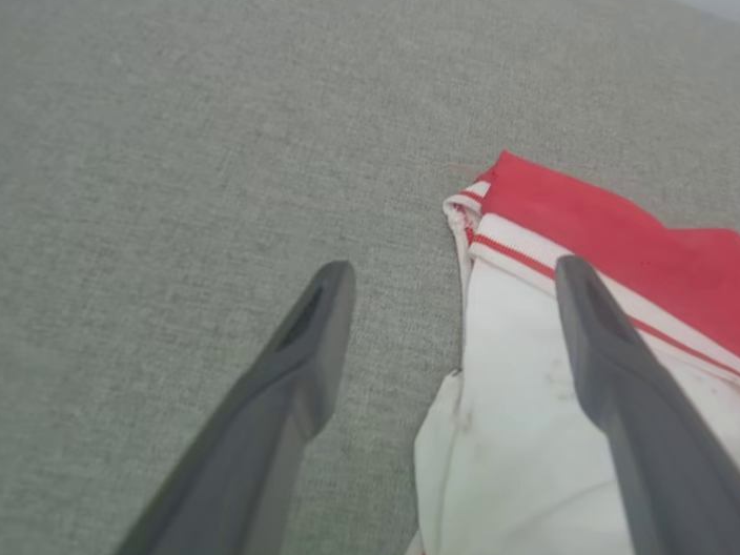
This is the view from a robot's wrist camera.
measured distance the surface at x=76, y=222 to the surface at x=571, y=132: 0.203 meters
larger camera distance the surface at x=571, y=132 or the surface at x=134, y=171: The surface at x=571, y=132
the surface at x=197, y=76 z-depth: 0.228 meters
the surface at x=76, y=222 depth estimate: 0.188 meters
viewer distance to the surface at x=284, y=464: 0.076 meters
